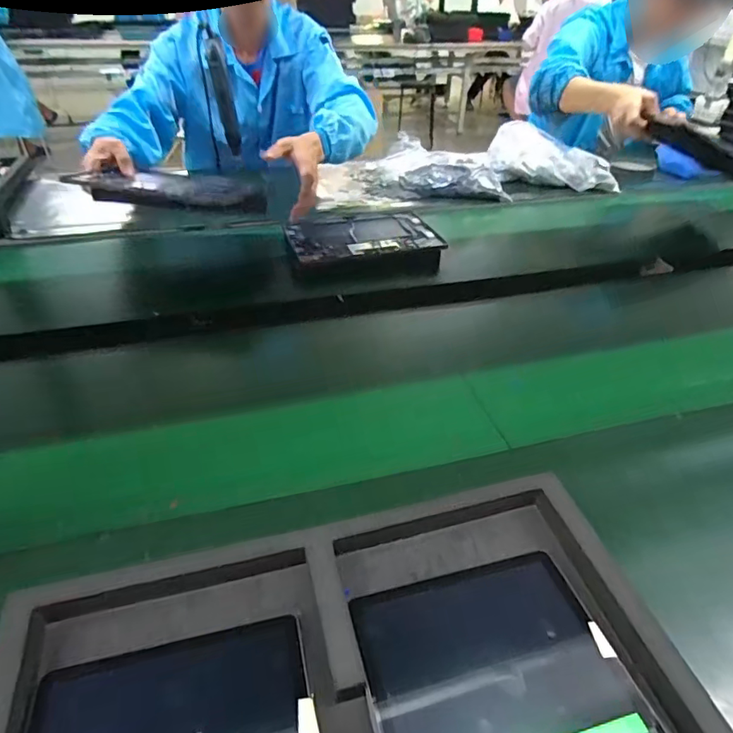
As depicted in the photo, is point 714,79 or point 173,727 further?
point 714,79

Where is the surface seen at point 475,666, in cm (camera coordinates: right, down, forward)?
(7.3, 20.0, 33.7)

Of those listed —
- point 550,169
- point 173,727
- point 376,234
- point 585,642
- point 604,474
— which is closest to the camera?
point 173,727

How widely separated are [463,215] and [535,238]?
1.008ft

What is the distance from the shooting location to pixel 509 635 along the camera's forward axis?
354 mm

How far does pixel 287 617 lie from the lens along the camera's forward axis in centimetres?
36.4

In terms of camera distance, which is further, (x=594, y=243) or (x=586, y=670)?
(x=594, y=243)

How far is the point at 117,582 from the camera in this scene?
0.384m

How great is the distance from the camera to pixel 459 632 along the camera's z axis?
1.171 ft

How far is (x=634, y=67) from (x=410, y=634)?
4.850ft

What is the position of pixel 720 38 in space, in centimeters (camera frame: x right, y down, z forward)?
(111.2, -103.1, 159.1)

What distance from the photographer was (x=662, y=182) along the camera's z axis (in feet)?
4.017

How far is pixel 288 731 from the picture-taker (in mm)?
301

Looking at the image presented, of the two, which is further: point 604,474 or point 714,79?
point 714,79

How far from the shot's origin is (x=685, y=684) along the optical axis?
32.3 centimetres

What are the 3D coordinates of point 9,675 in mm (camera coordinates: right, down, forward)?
(-221, 191, 312)

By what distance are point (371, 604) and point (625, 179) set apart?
48.99 inches

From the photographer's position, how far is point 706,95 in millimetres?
1686

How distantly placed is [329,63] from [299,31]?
0.086m

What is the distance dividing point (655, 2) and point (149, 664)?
5.016ft

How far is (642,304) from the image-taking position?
1.103 meters

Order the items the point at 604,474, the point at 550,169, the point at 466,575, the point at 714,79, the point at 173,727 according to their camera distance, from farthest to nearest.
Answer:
the point at 714,79 → the point at 550,169 → the point at 604,474 → the point at 466,575 → the point at 173,727

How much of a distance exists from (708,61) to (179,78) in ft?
5.512
